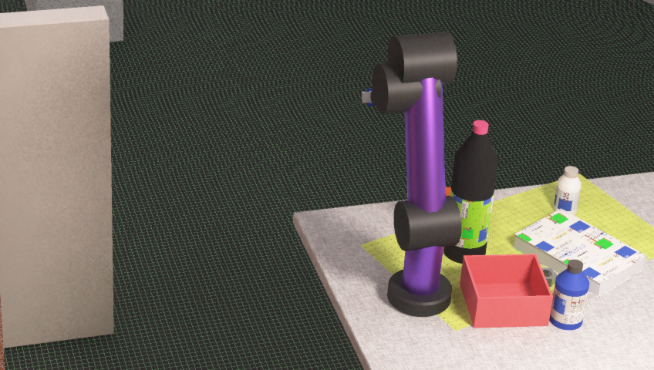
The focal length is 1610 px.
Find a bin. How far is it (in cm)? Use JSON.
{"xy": [505, 290], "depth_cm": 325.6}
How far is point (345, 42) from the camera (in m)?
5.760
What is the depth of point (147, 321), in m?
4.323
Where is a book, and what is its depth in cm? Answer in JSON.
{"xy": [584, 245], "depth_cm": 335.4}
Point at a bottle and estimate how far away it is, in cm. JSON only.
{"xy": [570, 297], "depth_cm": 312.0}
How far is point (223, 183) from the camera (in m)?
4.927
